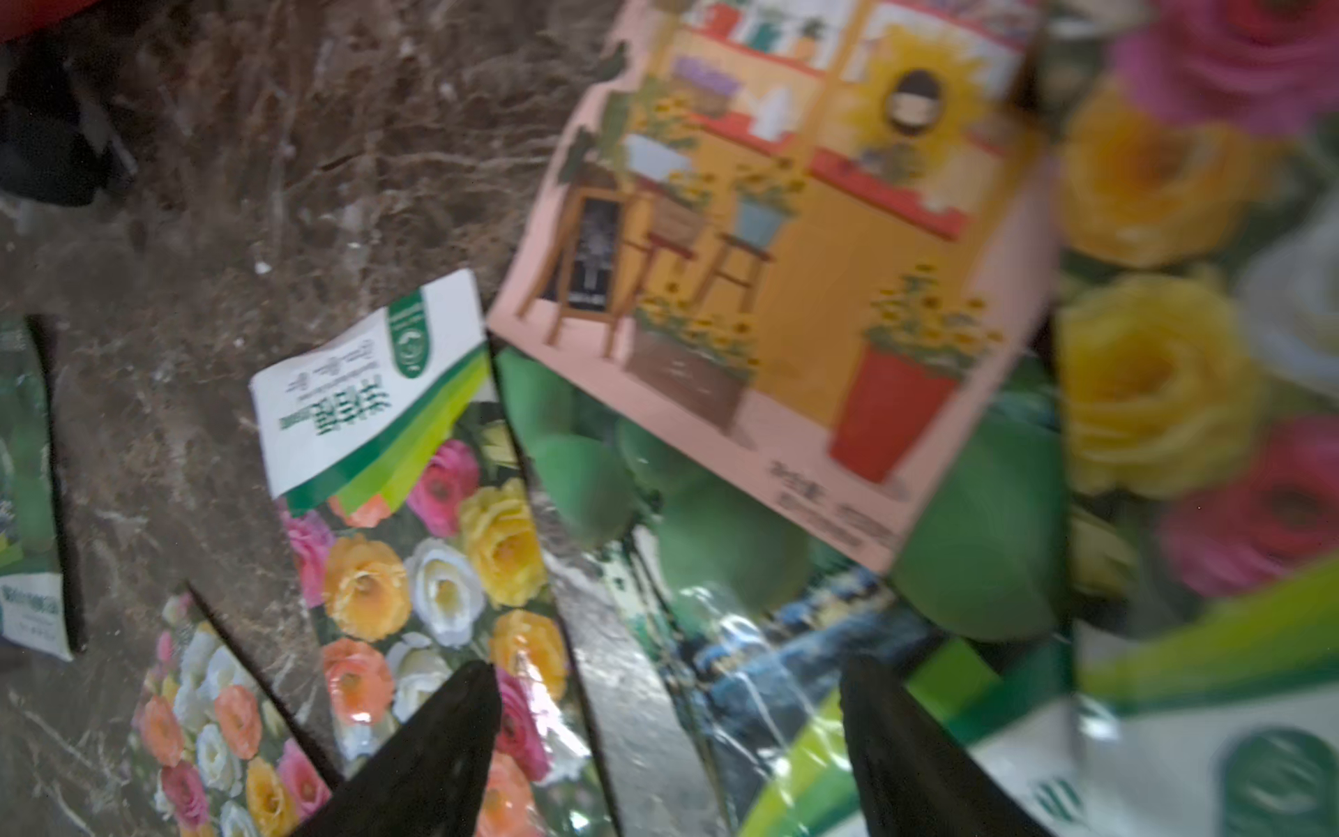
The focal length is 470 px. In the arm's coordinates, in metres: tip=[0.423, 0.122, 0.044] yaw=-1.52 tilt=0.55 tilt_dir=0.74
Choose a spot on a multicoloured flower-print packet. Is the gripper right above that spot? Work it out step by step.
Multicoloured flower-print packet: at (220, 765)
Where the gripper would land: (708, 620)
Gap right in the picture: about -0.230 m
Gap up in the picture: about -0.104 m
Picture right, in the arm's axes = (cos(yaw), sin(yaw)) = (cos(-1.52), sin(-1.52)) = (0.051, -0.999)
Picture up, in the arm's axes = (-sin(yaw), cos(yaw)) = (0.999, 0.051)
Move = gap right * picture right + gap up * picture up = -0.230 * (0.051, -0.999) + (-0.104) * (0.999, 0.051) = (-0.116, 0.224) m
Target = tip + move = (0.423, 0.122) + (-0.116, 0.224) = (0.307, 0.346) m
Distance to move = sqrt((-0.116)^2 + 0.224^2) = 0.252 m
Lined up (within 0.02 m)? 0.252 >= 0.02, so no
